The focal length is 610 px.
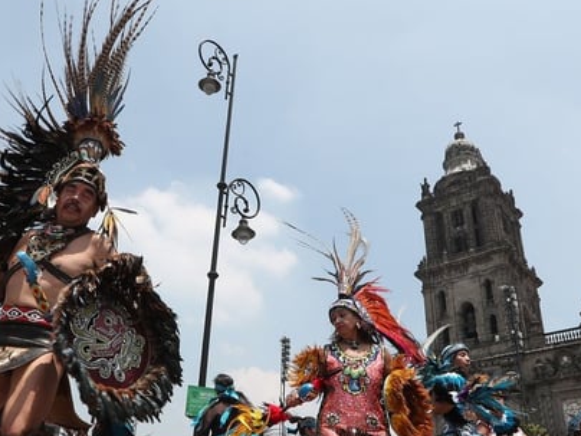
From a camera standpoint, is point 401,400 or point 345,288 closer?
point 401,400

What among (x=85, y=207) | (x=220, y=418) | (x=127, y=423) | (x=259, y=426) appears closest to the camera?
(x=127, y=423)

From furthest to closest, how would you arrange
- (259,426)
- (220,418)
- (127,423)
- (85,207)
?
(220,418) → (259,426) → (85,207) → (127,423)

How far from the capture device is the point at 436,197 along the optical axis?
2074 inches

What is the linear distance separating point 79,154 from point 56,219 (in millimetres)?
505

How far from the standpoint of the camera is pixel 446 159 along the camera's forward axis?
55.9 metres

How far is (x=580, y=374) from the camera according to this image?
4001 cm

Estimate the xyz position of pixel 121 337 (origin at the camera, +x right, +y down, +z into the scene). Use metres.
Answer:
(-0.95, 0.68, 3.50)

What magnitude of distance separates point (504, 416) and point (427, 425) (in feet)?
4.19

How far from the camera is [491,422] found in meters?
5.54

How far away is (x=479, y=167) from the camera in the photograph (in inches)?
2027

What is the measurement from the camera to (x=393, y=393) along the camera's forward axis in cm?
460

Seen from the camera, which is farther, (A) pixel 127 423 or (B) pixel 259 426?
(B) pixel 259 426

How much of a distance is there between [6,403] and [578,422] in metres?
6.33

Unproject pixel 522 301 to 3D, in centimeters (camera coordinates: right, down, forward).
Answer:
(1844, 666, 4725)

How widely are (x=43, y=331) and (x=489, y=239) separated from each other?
47.0 metres

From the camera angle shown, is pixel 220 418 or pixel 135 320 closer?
pixel 135 320

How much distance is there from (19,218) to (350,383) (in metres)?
2.67

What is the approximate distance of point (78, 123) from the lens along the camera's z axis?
14.8 ft

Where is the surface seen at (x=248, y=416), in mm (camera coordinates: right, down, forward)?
(-334, 1597, 4849)

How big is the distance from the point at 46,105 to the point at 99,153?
1.83ft

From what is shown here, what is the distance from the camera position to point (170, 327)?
3.69m

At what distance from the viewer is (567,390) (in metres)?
40.4
